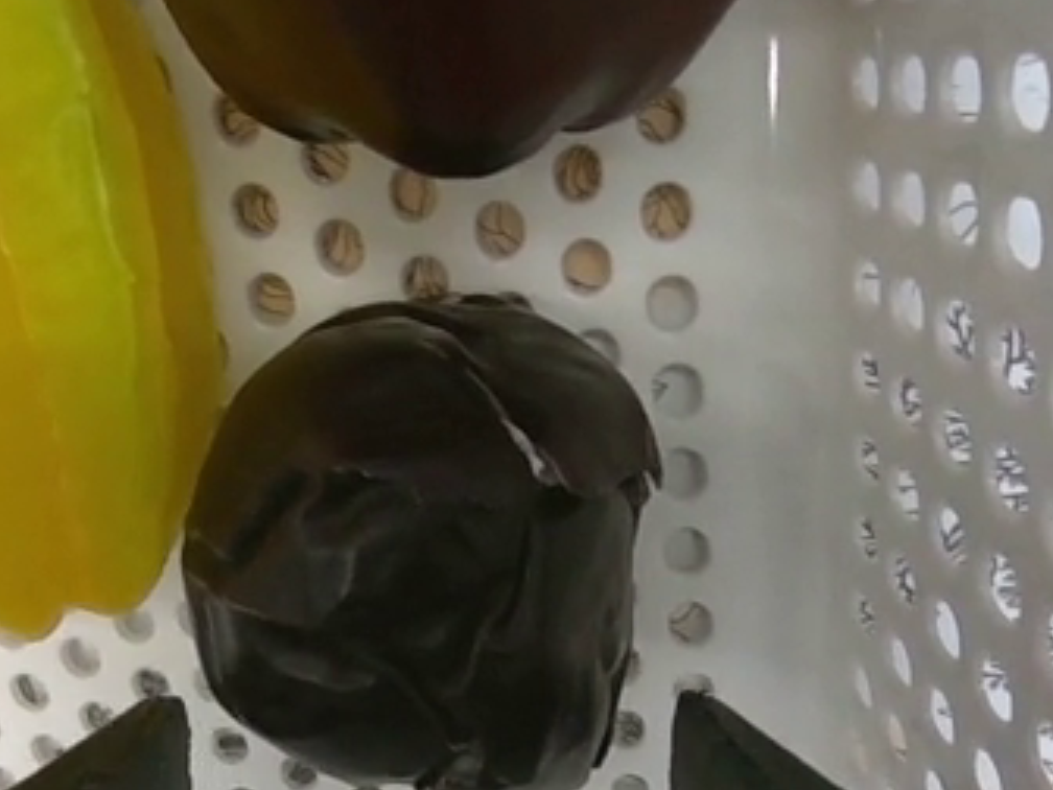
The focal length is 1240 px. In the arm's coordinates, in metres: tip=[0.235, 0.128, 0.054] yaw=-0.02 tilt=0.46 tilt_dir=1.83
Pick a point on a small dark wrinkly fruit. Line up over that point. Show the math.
Small dark wrinkly fruit: pixel (408, 559)
Going straight down, the gripper lands at: (466, 587)
Gap right in the picture: about 0.001 m
Gap up in the picture: about 0.031 m
Picture right, in the arm's axes = (cos(yaw), sin(yaw)) = (cos(-0.02), sin(-0.02)) = (1.000, -0.020)
Picture up, in the arm's axes = (-sin(yaw), cos(yaw)) = (0.020, 1.000)
Move = gap right * picture right + gap up * picture up = 0.001 * (1.000, -0.020) + 0.031 * (0.020, 1.000) = (0.002, 0.031) m
Goal = tip + move = (0.235, 0.128) + (0.002, 0.031) = (0.237, 0.159) m
Distance to move = sqrt(0.002^2 + 0.031^2) = 0.031 m
Lined up already (within 0.02 m)? 0.031 >= 0.02, so no
